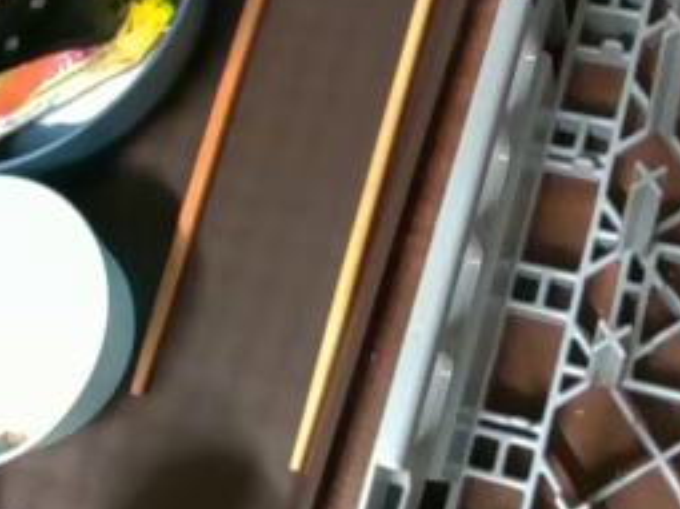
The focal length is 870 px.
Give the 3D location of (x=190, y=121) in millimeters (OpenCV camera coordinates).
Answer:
(-68, -62, 415)

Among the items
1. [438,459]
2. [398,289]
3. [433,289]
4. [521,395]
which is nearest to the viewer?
[433,289]

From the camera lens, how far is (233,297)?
385mm

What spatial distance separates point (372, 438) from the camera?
0.350 meters

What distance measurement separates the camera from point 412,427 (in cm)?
25.7

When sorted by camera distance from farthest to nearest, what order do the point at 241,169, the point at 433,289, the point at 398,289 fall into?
the point at 241,169 > the point at 398,289 > the point at 433,289

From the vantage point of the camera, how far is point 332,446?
35.2cm

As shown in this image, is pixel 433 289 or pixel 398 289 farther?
pixel 398 289

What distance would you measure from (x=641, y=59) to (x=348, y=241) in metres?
0.147

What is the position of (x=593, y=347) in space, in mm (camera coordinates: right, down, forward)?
(97, 36, 322)

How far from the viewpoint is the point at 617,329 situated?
32.8cm

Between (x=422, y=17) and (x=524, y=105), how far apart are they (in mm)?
102

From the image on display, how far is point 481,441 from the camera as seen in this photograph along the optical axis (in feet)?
1.093

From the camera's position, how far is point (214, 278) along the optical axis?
39.0cm

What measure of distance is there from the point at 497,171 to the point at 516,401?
0.312 feet

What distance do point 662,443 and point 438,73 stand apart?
186 millimetres

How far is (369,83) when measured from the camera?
0.395 metres

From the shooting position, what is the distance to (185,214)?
1.308 feet

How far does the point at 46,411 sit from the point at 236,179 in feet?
0.416

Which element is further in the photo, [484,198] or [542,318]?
[542,318]

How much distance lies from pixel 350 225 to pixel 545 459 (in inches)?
5.12

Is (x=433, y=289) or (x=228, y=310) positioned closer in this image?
(x=433, y=289)

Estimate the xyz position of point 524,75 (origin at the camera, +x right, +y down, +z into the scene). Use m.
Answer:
(0.066, -0.064, 0.305)
